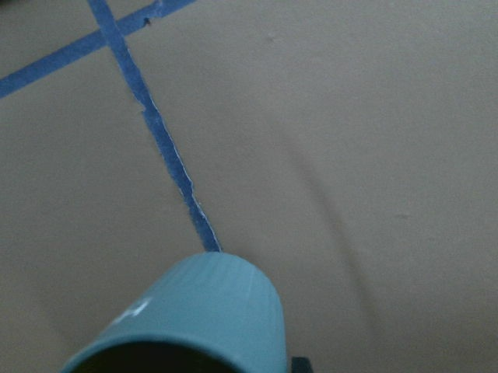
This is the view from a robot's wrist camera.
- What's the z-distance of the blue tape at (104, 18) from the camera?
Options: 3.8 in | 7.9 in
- 7.9 in
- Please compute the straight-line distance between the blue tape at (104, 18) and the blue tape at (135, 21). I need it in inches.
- 0.7 in
